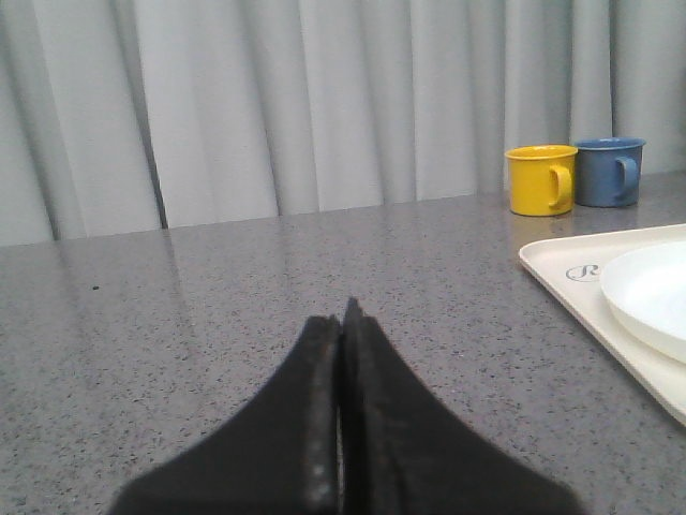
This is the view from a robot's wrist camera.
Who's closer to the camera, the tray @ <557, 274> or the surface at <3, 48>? The tray @ <557, 274>.
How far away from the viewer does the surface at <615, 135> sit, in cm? 74.3 cm.
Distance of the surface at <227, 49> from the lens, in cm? 66.1 cm.
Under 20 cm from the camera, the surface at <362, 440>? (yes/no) Yes.
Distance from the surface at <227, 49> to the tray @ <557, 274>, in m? 0.474 m.
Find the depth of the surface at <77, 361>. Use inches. 14.9 in.
